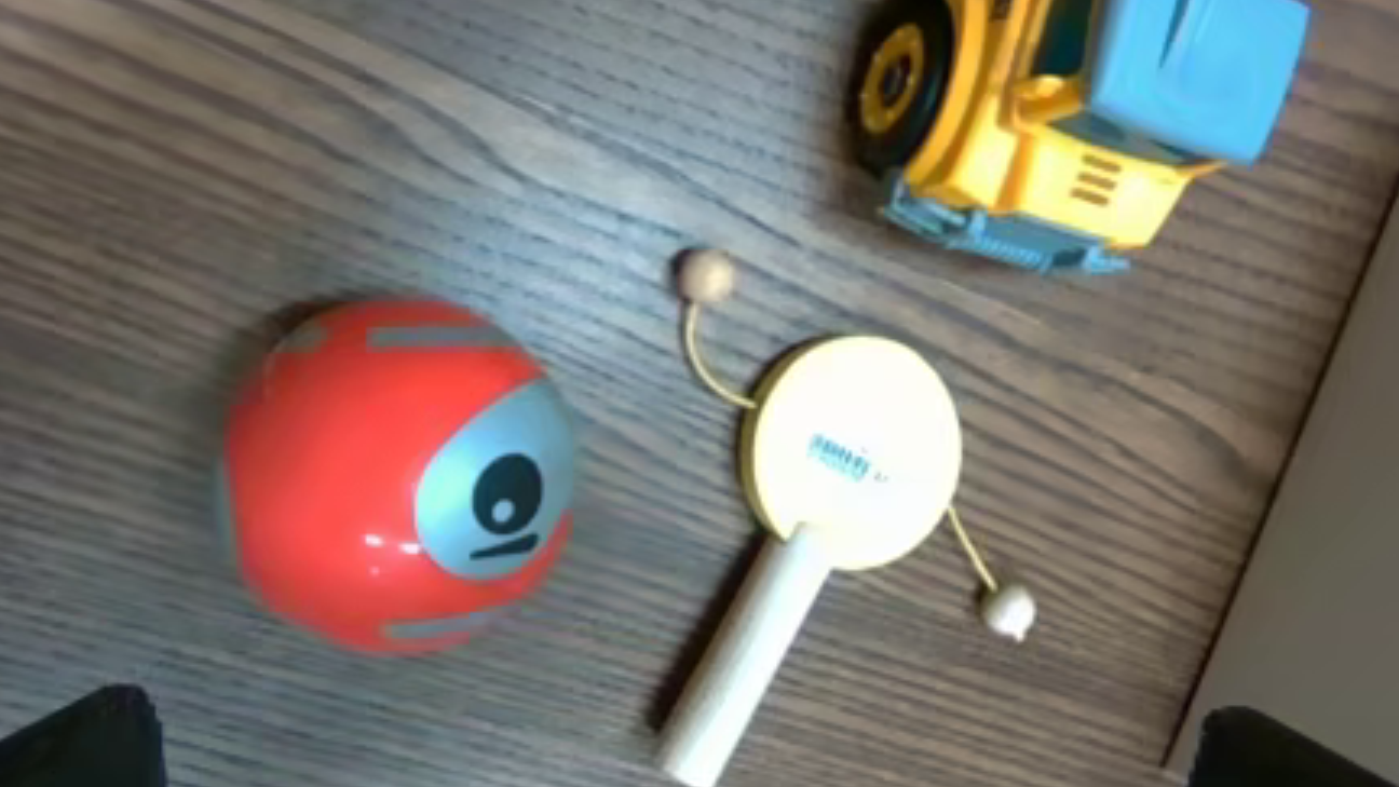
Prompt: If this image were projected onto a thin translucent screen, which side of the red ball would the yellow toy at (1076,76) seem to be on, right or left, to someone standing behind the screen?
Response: left

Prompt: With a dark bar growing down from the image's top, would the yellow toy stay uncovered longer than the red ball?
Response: no

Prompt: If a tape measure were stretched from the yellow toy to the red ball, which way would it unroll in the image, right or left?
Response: left

